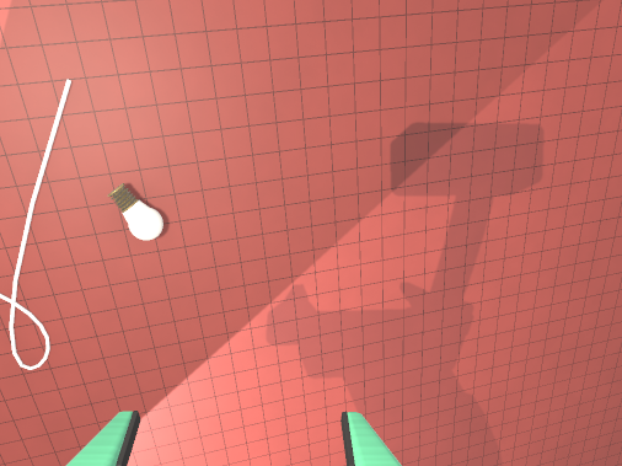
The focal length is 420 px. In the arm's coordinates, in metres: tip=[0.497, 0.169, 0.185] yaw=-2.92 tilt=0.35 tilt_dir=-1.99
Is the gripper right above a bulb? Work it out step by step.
Bulb: pixel (138, 214)
Going straight down, the gripper lands at: (199, 211)
Gap right in the picture ≈ -0.048 m
Gap up in the picture ≈ 0.005 m
Picture right, in the arm's axes = (cos(yaw), sin(yaw)) = (cos(-2.92), sin(-2.92)) = (-0.976, -0.220)
Picture up, in the arm's axes = (-sin(yaw), cos(yaw)) = (0.220, -0.976)
Move = gap right × picture right + gap up × picture up = -0.048 × (-0.976, -0.220) + 0.005 × (0.220, -0.976) = (0.048, 0.006) m
Goal = tip + move = (0.497, 0.169) + (0.048, 0.006) = (0.545, 0.175) m
Distance to move = √(0.048² + 0.006²) = 0.048 m
Lined up (within 0.02 m)? 0.048 ≥ 0.02, so no
